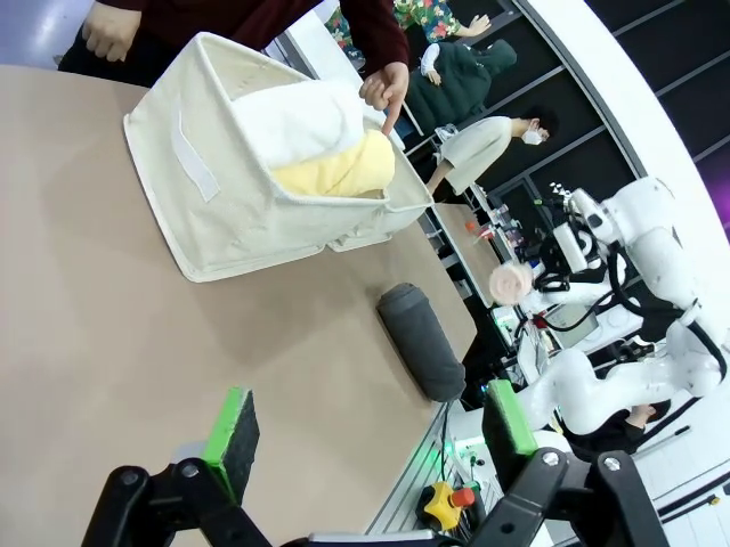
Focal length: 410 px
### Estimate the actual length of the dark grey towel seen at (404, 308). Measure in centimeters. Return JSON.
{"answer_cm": 20.2}

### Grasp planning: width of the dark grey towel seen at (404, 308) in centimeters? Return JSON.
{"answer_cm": 7.6}

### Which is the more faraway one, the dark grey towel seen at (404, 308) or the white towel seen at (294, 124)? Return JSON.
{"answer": "dark grey towel"}

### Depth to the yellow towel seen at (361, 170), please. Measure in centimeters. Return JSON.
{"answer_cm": 50.4}

